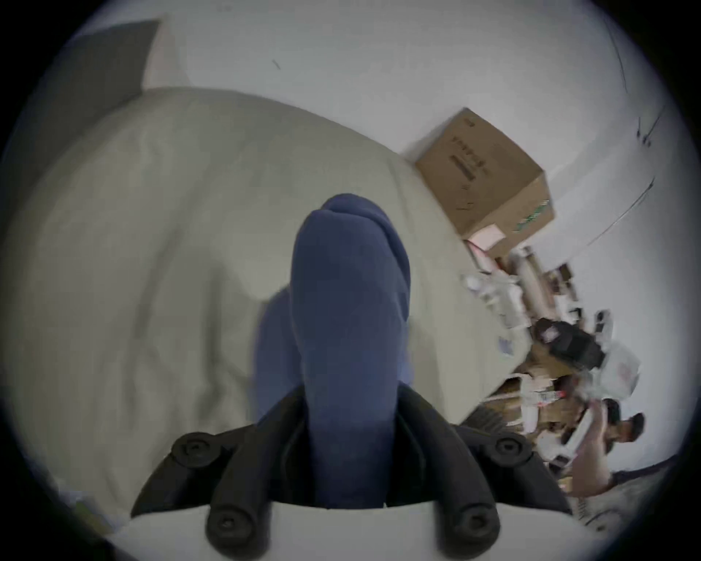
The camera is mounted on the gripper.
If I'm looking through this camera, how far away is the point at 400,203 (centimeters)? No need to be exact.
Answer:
roughly 63 centimeters
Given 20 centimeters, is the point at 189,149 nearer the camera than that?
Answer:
no
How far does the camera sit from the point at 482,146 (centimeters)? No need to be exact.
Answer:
roughly 73 centimeters
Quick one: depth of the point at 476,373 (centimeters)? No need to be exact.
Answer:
roughly 43 centimeters
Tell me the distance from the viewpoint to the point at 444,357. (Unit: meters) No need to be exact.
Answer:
roughly 0.38 meters
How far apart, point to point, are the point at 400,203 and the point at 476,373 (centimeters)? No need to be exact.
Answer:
roughly 55 centimeters
